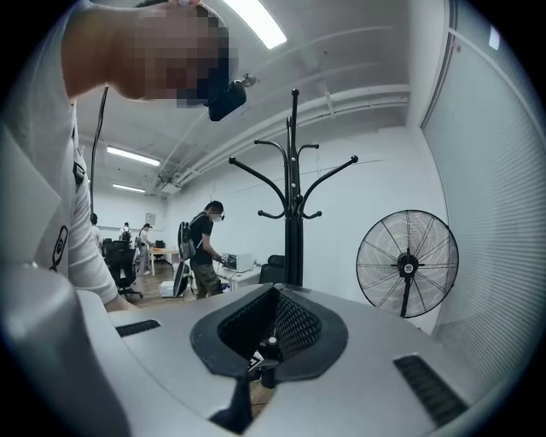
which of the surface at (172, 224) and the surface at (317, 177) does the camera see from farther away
The surface at (172, 224)

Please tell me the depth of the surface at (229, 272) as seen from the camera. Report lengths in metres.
1.65 meters

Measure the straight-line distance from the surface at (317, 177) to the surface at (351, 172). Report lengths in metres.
0.45 meters

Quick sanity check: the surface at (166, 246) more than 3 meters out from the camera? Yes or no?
Yes

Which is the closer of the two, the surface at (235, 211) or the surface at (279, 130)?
The surface at (279, 130)

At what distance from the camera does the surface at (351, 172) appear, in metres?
1.42 meters

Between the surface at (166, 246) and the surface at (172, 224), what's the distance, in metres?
1.17 meters

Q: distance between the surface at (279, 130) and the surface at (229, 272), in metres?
2.09 meters

